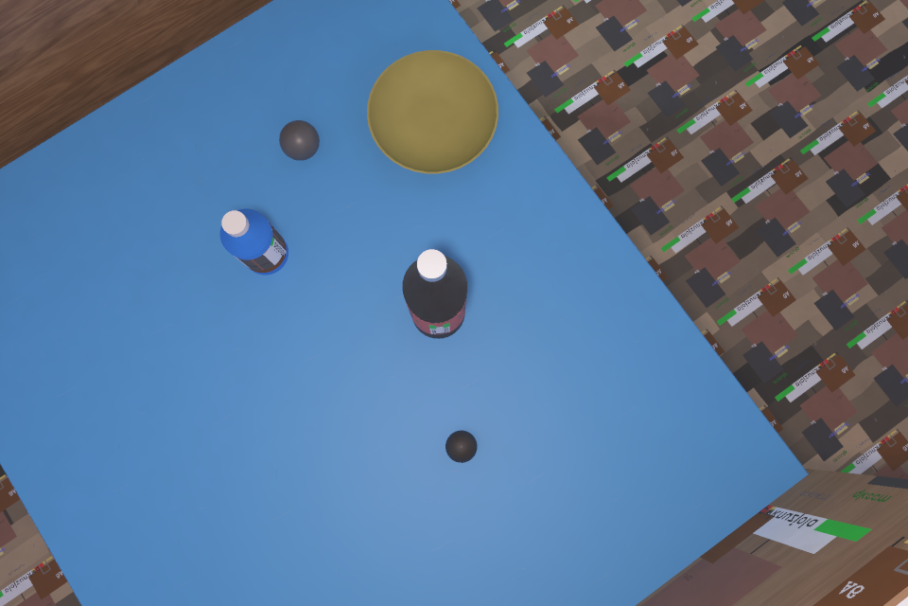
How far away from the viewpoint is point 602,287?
1041mm

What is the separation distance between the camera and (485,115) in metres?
1.064

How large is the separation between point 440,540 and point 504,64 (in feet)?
4.313

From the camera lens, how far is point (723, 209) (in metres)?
1.826

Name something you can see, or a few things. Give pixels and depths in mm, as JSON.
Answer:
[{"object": "ball", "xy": [461, 446], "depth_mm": 960}]

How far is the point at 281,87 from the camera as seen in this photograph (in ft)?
3.590

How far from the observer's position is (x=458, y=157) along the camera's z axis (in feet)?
3.474

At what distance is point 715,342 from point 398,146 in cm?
105.2

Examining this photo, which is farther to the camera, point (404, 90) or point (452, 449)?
point (404, 90)

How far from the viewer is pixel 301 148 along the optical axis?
1027 mm

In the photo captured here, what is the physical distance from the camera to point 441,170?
3.386 feet

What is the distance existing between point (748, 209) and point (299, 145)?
1.245 metres

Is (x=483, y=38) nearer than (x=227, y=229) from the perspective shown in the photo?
No

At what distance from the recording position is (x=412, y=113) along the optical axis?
108.3 cm

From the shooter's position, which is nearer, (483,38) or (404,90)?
(404,90)

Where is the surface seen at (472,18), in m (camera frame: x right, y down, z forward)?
(0.048, -0.745, 1.917)

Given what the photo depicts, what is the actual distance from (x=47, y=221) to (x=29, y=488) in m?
0.375

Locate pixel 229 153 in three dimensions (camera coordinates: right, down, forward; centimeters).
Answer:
(-33.1, -21.9, 107.6)
